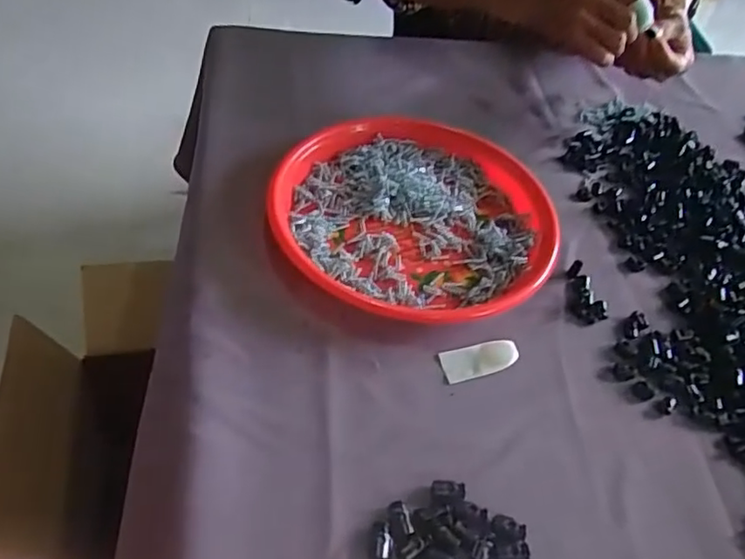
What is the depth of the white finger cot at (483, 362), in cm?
44.9
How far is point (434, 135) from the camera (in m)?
0.51
